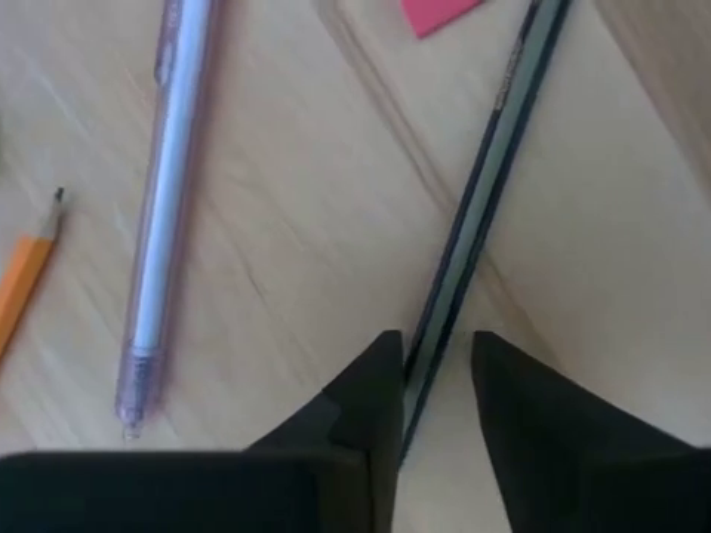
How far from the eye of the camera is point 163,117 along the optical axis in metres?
0.11

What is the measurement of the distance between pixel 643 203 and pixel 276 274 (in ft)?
0.26

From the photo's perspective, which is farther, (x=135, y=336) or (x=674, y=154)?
(x=135, y=336)

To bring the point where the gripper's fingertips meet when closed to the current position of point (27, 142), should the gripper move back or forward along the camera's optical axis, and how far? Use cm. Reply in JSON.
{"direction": "forward", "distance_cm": 1.9}

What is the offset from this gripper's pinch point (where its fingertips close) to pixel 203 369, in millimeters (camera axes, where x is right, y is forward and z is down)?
(-57, 14, 6)

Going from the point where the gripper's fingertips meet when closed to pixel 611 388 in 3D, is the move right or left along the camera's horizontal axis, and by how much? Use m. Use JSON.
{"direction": "right", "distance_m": 0.033}

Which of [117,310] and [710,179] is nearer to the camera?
[710,179]

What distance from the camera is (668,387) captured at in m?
0.09

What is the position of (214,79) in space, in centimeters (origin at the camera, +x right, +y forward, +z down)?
(-3.1, 10.9, -4.1)

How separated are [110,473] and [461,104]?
84mm

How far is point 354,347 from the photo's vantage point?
0.11 meters

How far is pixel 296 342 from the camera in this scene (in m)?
0.11

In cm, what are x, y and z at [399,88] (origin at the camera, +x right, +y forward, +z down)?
(0.9, 9.7, -3.6)

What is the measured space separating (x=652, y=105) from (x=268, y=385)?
10.1 centimetres

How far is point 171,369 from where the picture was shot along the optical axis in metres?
0.12

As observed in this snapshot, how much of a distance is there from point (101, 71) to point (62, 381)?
0.08m

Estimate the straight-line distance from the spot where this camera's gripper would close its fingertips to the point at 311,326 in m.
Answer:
0.03

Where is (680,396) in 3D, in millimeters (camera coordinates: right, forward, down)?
(65, 90, 26)

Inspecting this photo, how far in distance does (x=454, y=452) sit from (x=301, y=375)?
39mm

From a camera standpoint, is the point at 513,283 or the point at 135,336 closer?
the point at 513,283

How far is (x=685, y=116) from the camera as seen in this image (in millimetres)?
82

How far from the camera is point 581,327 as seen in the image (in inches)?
3.69

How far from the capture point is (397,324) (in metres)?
0.10

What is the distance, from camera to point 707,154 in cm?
8.2
